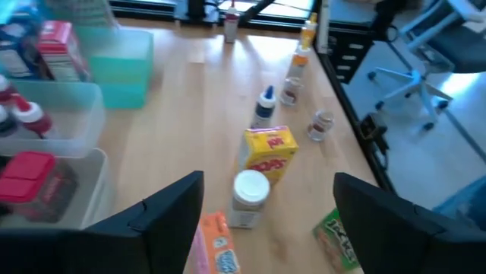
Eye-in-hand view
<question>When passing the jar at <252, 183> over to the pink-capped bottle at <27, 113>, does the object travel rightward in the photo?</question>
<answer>no</answer>
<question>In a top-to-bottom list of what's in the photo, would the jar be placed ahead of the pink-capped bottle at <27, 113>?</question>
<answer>no</answer>
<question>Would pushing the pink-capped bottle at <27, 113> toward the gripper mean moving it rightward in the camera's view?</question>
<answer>yes</answer>
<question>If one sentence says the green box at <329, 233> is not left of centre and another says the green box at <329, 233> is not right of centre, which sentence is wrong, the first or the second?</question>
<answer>the second</answer>
